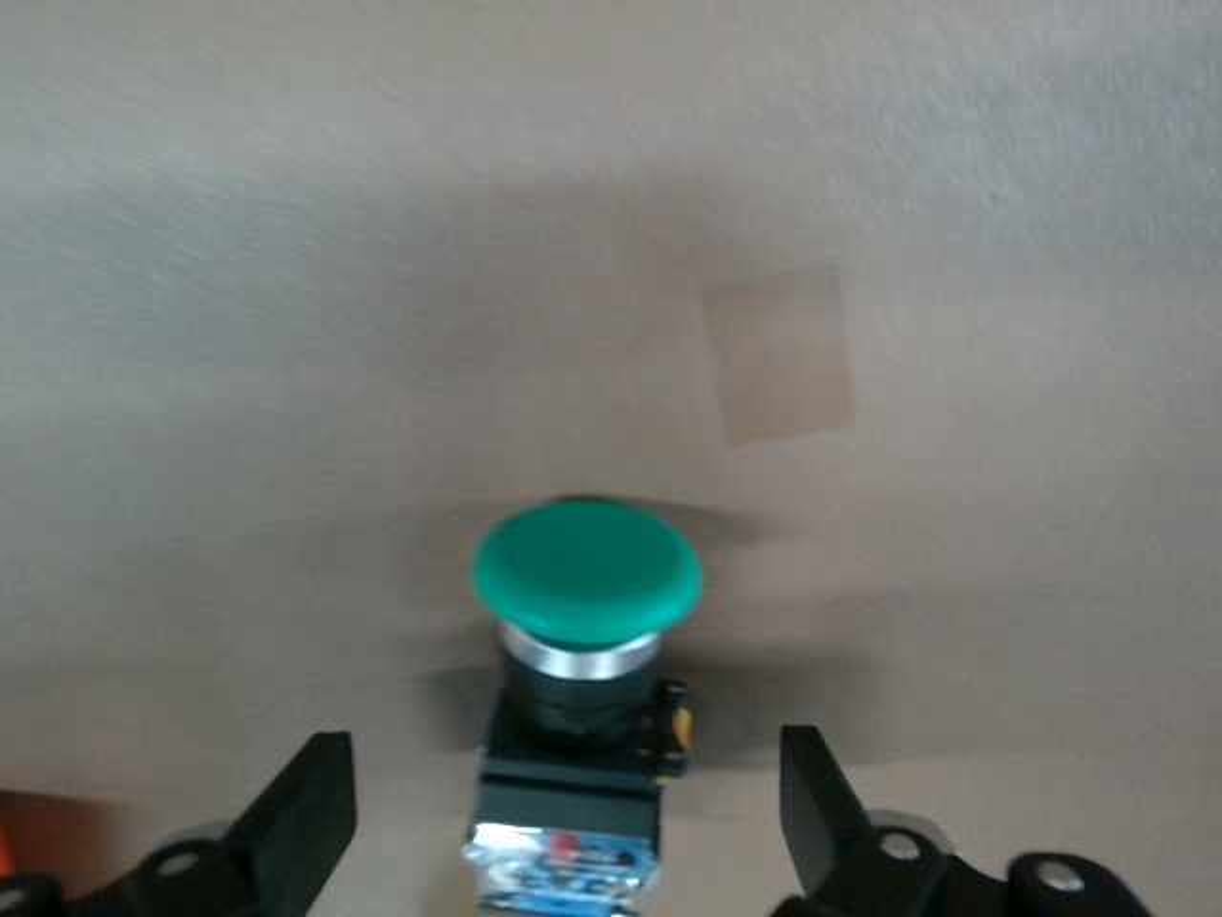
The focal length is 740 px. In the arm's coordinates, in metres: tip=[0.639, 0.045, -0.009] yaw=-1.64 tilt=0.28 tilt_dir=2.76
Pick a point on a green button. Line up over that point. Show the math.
Green button: at (579, 572)
Spot straight below the gripper: (570, 746)
Error right in the picture ≈ 0.007 m
Error up in the picture ≈ 0.056 m
Picture right, in the arm's axes = (cos(yaw), sin(yaw)) = (cos(-1.64), sin(-1.64)) = (-0.069, -0.998)
Picture up, in the arm's axes = (-sin(yaw), cos(yaw)) = (0.998, -0.069)
Move = error right * picture right + error up * picture up = 0.007 * (-0.069, -0.998) + 0.056 * (0.998, -0.069) = (0.055, -0.011) m
New position = tip + move = (0.639, 0.045) + (0.055, -0.011) = (0.694, 0.034) m
Length of the move = sqrt(0.055^2 + (-0.011)^2) = 0.056 m
Lined up already (within 0.02 m)? 0.056 >= 0.02, so no
